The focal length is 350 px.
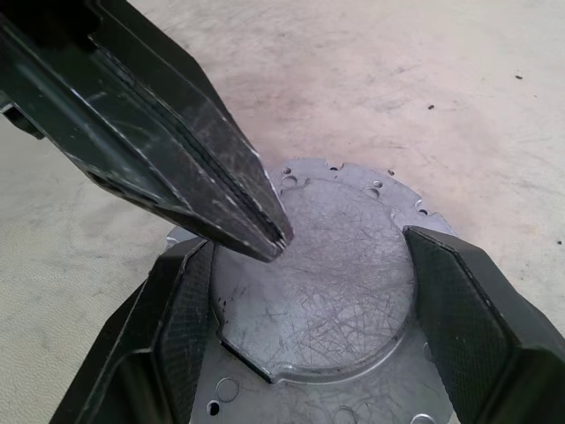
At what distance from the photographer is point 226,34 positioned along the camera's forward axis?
25.1 cm

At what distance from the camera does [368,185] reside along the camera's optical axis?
124 millimetres

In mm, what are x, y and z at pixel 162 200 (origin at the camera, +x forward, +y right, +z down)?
(62, -21, -2)

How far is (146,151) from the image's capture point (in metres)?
0.061

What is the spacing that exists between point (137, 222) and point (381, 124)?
0.435 ft

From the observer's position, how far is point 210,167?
68mm

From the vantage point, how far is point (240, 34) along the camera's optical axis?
0.250 m

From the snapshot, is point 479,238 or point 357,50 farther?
point 357,50

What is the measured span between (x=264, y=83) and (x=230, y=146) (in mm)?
157

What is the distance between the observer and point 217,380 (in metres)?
0.084

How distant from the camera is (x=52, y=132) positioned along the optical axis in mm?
60

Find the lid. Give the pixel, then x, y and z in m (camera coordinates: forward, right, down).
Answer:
(327,291), at (0.093, 0.013, 0.021)

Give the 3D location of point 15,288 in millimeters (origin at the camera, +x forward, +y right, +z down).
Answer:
(139, -107, 31)

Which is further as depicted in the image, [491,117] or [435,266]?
[491,117]

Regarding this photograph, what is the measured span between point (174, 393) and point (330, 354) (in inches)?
1.47

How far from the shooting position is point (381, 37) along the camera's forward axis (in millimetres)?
234

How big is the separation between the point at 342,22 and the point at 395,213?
0.638ft

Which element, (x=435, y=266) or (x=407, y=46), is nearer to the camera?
(x=435, y=266)
